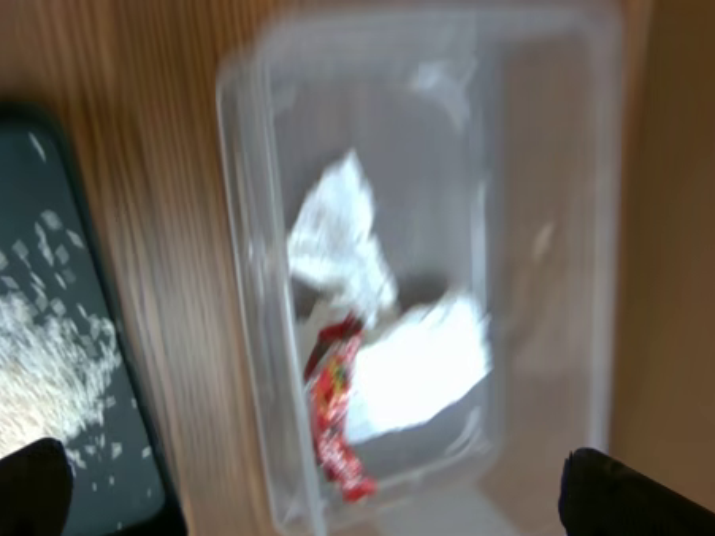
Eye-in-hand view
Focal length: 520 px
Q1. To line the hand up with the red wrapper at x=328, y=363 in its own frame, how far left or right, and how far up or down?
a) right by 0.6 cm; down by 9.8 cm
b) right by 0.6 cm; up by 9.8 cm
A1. a) right by 0.6 cm; down by 9.8 cm

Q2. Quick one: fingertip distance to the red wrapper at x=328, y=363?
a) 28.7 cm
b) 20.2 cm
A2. b) 20.2 cm

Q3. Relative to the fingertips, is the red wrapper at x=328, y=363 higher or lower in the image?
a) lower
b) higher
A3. b) higher

